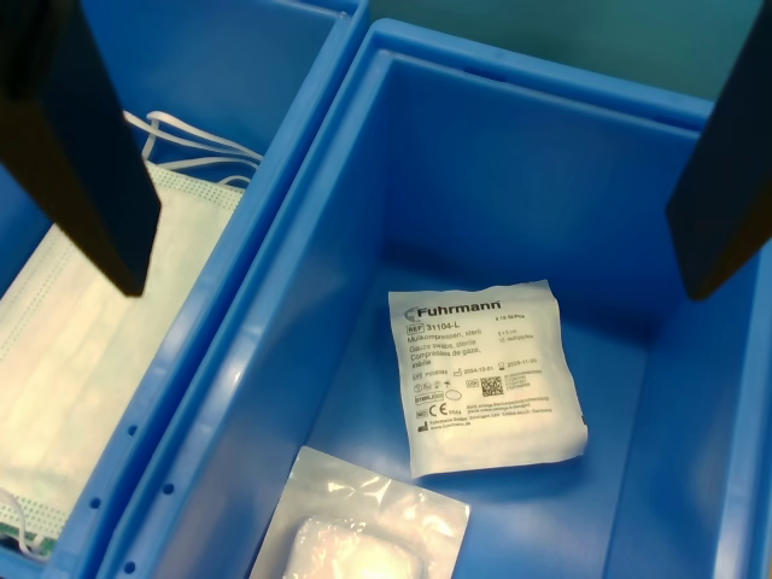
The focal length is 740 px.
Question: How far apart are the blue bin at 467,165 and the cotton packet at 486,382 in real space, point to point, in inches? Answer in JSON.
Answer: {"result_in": 3.6}

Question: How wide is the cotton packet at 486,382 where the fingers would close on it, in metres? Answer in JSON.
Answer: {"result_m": 0.072}

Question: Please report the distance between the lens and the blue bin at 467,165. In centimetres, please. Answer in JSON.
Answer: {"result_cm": 29.5}

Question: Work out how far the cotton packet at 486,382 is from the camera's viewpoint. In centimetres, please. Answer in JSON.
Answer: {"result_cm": 31.1}

